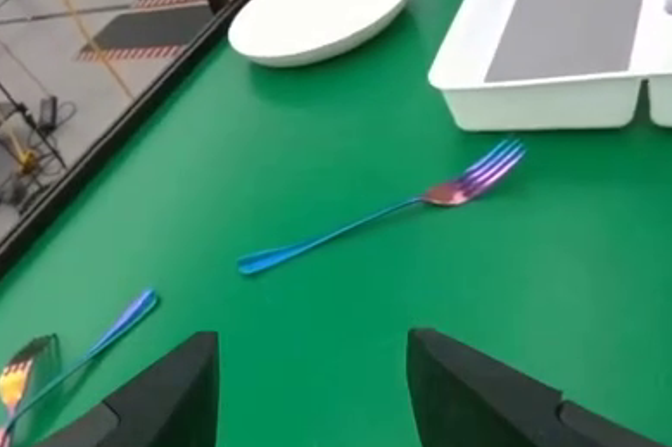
To separate the fork at (x=460, y=188) from the gripper, is it good advice to move the fork at (x=460, y=188) toward the camera image's right?
yes

If the robot shifts sideways to the camera's left, does it go away from or toward the fork at (x=460, y=188)?
away from

